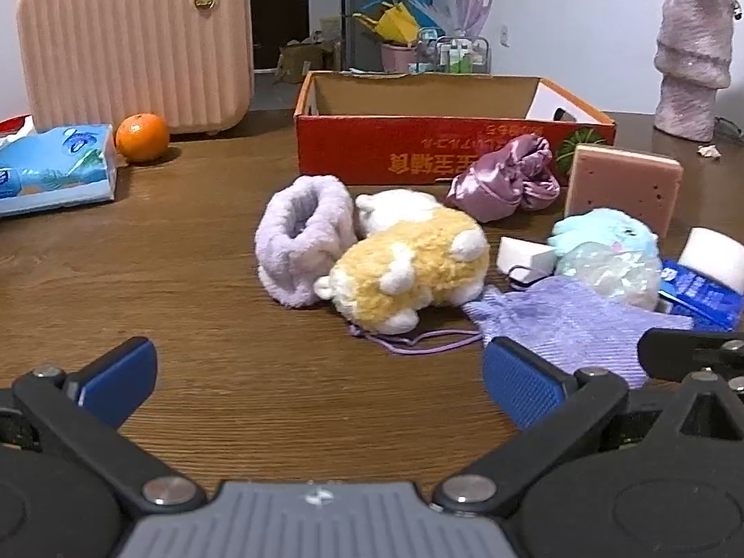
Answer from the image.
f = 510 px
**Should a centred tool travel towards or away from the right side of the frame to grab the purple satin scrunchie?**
Towards.

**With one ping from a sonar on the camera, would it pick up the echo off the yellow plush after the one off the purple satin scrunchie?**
No.

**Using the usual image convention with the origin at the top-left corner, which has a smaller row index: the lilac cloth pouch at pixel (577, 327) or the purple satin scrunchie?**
The purple satin scrunchie.

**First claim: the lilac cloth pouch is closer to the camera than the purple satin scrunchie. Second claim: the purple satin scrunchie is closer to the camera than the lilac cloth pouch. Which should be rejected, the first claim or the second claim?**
The second claim.

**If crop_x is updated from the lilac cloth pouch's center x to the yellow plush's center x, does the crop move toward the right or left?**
Left.

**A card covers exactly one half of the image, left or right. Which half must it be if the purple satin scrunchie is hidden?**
Right.

